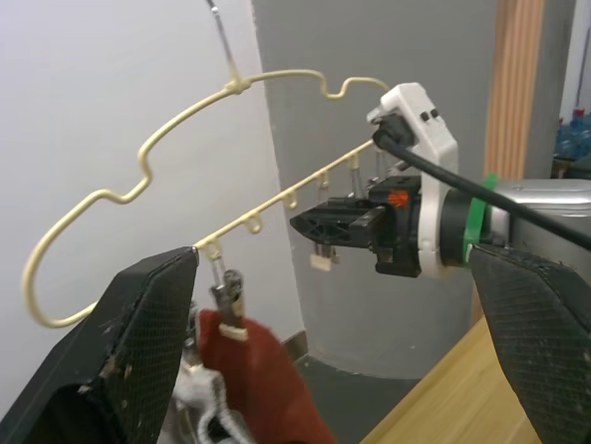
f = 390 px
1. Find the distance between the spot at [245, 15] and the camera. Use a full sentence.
The spot at [245, 15] appears at a camera distance of 92.2cm.
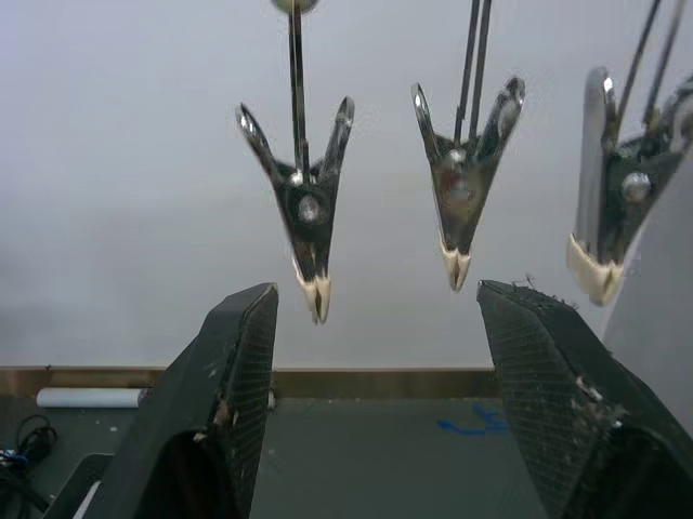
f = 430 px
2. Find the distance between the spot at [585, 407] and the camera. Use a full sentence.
The spot at [585, 407] appears at a camera distance of 6.2cm.
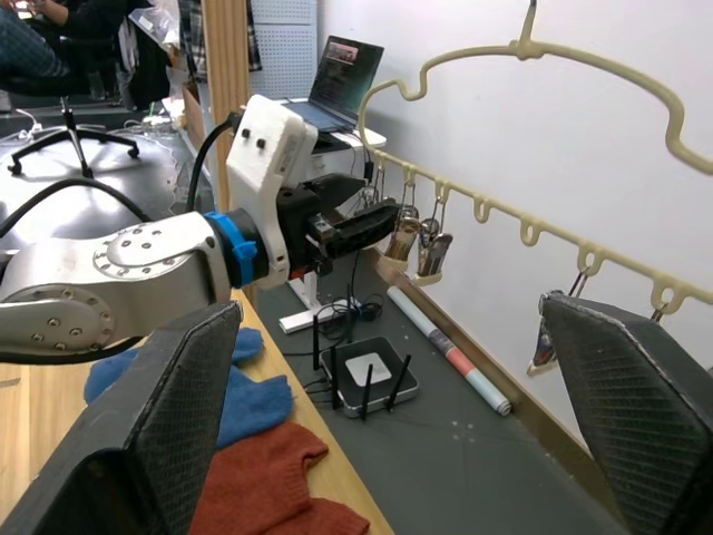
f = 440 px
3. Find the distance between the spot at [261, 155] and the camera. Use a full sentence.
The spot at [261, 155] appears at a camera distance of 24.6cm.
